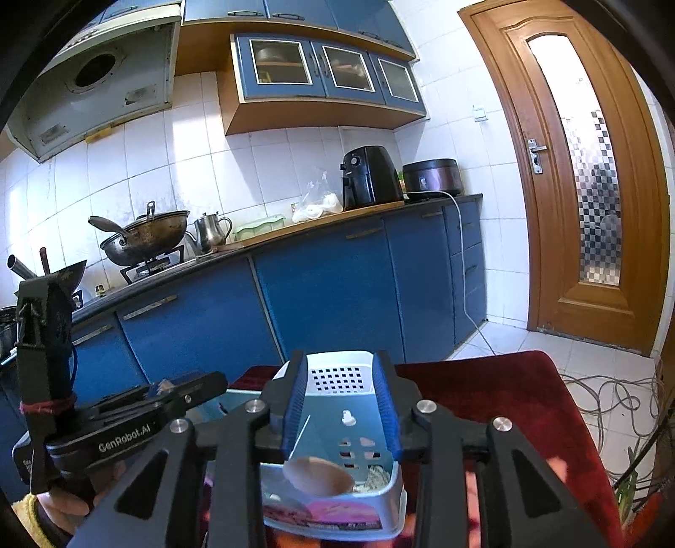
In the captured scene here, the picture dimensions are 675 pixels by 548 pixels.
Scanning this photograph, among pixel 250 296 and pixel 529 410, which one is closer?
pixel 529 410

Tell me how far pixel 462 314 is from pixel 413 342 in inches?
16.98

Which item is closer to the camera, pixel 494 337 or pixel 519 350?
pixel 519 350

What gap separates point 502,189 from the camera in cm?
113.2

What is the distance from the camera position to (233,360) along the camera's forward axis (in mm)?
649

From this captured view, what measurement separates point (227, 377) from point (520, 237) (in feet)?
4.926

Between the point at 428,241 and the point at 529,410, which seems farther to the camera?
the point at 428,241

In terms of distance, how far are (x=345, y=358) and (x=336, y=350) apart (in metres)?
0.547

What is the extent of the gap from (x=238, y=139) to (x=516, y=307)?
5.799ft

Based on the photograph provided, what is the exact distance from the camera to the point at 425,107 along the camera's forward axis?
129.5cm

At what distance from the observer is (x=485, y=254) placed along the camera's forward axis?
4.469 ft

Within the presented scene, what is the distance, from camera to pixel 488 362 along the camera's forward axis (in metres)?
0.352

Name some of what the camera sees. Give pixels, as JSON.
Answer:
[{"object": "white spoon", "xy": [319, 474]}]

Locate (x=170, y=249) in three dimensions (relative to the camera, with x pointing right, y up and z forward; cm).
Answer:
(-55.8, 14.2, 72.0)

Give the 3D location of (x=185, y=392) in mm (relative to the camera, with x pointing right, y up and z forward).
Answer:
(-105, -68, 145)

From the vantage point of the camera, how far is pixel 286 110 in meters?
0.917

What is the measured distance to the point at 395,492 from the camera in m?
0.135

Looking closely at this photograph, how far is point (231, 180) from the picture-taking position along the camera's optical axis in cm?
101.9
